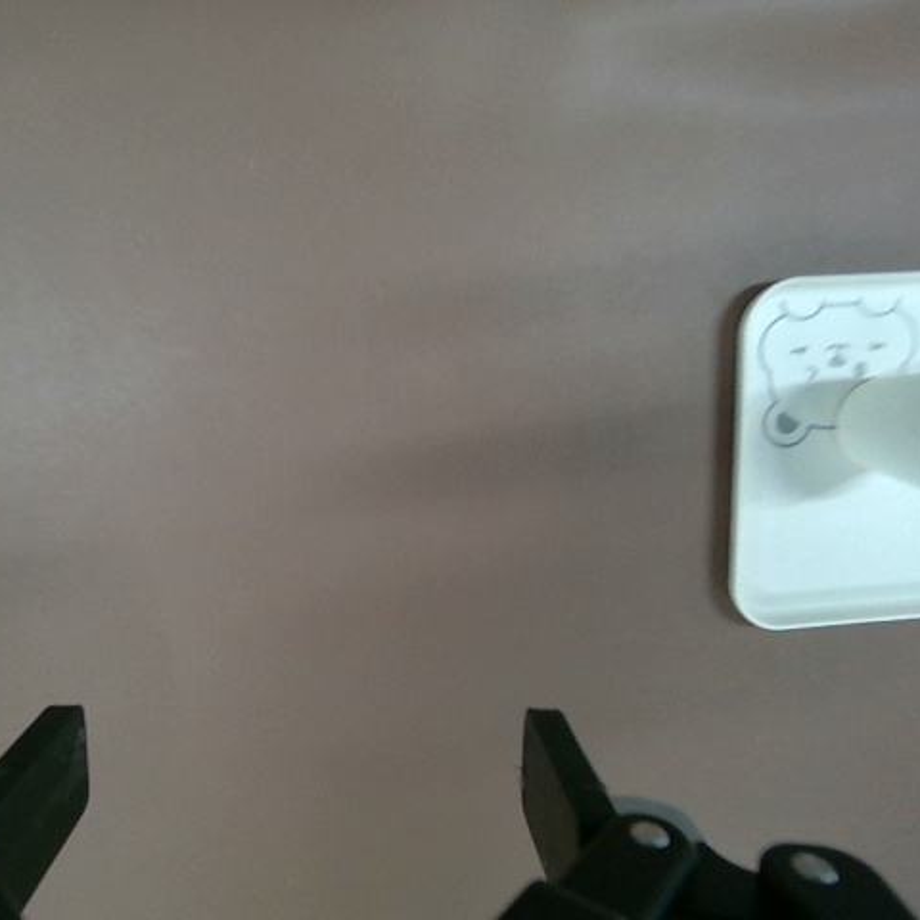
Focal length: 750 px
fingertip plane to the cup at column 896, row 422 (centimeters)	25.5
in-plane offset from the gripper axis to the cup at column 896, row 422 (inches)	12.4 to the right and 2.6 up
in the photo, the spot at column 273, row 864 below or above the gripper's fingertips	below
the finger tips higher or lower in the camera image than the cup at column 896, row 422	lower
